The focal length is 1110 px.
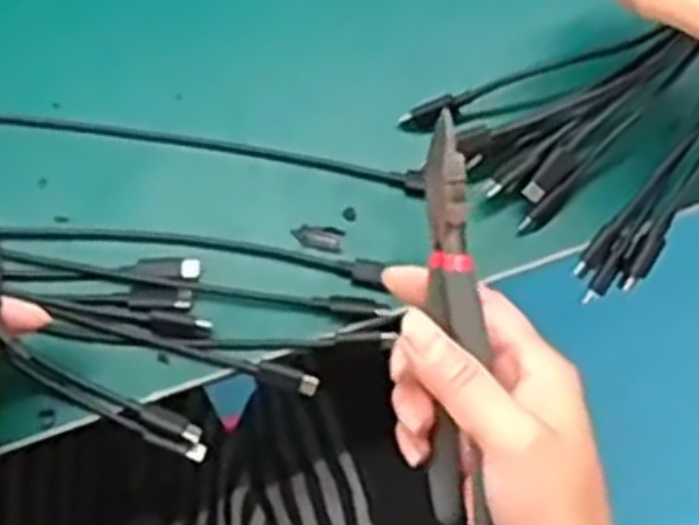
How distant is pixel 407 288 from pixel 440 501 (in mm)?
83

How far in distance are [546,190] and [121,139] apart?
19.4 centimetres

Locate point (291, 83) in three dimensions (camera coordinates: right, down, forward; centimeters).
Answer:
(-2.7, -8.3, 50.9)

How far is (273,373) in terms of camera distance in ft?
1.572

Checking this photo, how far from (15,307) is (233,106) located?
0.146 metres

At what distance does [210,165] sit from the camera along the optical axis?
50.2 centimetres

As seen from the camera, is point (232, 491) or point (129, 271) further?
point (232, 491)

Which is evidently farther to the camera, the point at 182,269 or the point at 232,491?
the point at 232,491

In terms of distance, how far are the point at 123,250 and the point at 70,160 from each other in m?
0.052

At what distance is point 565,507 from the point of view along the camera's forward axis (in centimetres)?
38.1

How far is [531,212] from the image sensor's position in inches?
19.45

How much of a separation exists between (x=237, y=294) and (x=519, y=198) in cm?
13.2

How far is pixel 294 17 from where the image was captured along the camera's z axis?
51.6cm

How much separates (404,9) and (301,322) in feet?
0.513

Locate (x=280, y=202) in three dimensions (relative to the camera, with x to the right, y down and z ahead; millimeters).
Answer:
(-32, -28, 500)

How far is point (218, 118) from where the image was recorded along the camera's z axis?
506 mm

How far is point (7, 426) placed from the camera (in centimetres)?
47.0

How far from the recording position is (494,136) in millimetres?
475

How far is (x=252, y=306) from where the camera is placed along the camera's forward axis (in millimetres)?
486

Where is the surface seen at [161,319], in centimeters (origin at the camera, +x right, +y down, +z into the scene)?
(-8.2, 2.4, 48.0)
